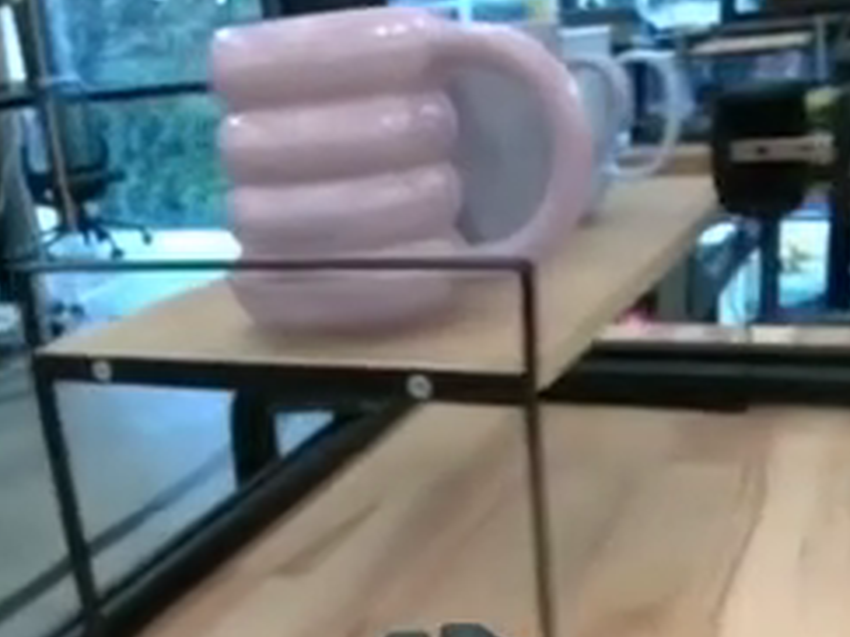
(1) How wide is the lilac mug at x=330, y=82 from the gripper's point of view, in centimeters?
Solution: 12.4 centimeters
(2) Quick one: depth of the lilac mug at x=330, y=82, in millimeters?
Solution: 383 millimeters
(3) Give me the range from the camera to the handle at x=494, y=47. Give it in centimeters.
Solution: 36.9 centimeters
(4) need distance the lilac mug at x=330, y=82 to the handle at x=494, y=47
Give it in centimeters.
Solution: 5.6 centimeters
